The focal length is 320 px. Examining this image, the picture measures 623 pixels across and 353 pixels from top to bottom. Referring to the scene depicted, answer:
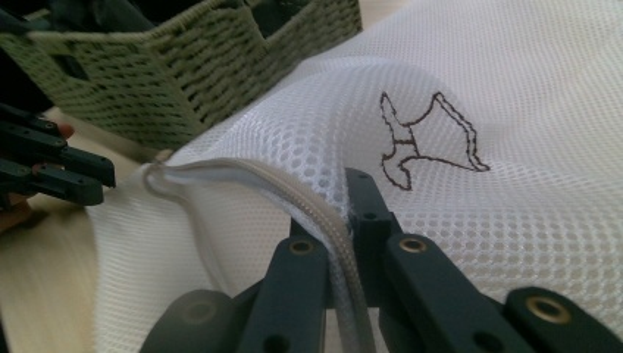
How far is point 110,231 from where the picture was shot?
24.0 centimetres

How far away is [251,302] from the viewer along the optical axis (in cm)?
6.3

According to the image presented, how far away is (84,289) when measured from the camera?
0.235 m

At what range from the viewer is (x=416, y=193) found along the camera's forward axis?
0.172m

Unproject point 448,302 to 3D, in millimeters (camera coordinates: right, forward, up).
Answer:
(24, 55, -22)

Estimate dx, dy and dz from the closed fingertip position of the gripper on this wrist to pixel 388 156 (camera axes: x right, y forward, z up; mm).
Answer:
(35, 66, 17)

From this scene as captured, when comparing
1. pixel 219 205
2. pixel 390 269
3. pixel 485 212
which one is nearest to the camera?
pixel 390 269

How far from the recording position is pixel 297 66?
1.001ft

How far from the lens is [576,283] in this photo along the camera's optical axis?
0.094m

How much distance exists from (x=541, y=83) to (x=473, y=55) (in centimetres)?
5.6

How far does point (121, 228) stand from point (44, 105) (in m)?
0.497

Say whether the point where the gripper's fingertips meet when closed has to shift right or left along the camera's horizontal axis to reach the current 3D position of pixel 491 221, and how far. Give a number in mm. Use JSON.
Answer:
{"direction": "right", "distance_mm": 60}

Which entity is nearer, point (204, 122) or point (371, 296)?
point (371, 296)

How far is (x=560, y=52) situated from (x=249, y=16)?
0.806 feet

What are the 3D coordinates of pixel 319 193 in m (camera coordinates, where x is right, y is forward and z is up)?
(0.002, 0.092, -0.005)

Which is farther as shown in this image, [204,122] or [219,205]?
[204,122]

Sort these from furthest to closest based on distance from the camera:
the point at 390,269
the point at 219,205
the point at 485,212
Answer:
the point at 219,205 > the point at 485,212 > the point at 390,269

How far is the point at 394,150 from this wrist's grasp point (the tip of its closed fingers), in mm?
82

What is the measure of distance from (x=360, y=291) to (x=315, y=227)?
20 millimetres

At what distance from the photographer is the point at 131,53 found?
224 millimetres

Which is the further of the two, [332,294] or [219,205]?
[219,205]

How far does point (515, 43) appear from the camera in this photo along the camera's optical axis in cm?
26.5

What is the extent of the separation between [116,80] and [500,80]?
0.319 m

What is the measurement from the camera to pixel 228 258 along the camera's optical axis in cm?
17.1

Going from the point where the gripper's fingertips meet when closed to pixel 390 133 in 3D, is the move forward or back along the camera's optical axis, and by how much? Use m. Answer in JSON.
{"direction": "forward", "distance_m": 0.068}

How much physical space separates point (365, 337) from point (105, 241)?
0.744ft

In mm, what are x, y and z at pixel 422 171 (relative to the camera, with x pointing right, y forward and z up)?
(64, 184, 3)
